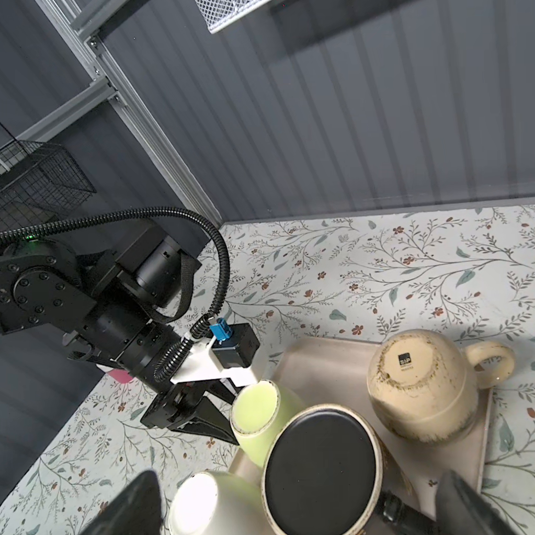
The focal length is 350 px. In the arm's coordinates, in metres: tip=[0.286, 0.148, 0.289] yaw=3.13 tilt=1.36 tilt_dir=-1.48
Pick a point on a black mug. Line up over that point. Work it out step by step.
Black mug: pixel (342, 513)
Going straight down, the gripper lands: below the image
Error right in the image ≈ -0.044 m
Error up in the image ≈ 0.051 m
Image right, in the arm's axes = (cos(yaw), sin(yaw)) = (cos(3.13), sin(3.13)) = (-1.000, 0.012)
Image up, in the arm's axes = (-sin(yaw), cos(yaw)) = (-0.012, -1.000)
Move = error right × image right + error up × image up = -0.044 × (-1.000, 0.012) + 0.051 × (-0.012, -1.000) = (0.043, -0.052) m
Target = tip + move = (0.286, 0.148) + (0.043, -0.052) = (0.329, 0.096) m
Distance to move = √(0.043² + (-0.052)²) = 0.067 m
Lined up to begin with (within 0.02 m)? 0.067 ≥ 0.02, so no
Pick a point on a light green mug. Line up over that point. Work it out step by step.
Light green mug: pixel (265, 406)
Going straight down, the gripper lands: below the image
Error right in the image ≈ -0.118 m
Error up in the image ≈ 0.155 m
Image right, in the arm's axes = (cos(yaw), sin(yaw)) = (cos(3.13), sin(3.13)) = (-1.000, 0.012)
Image up, in the arm's axes = (-sin(yaw), cos(yaw)) = (-0.012, -1.000)
Move = error right × image right + error up × image up = -0.118 × (-1.000, 0.012) + 0.155 × (-0.012, -1.000) = (0.116, -0.156) m
Target = tip + move = (0.286, 0.148) + (0.116, -0.156) = (0.402, -0.008) m
Distance to move = √(0.116² + (-0.156)²) = 0.194 m
Lined up to begin with (within 0.02 m)? 0.194 ≥ 0.02, so no
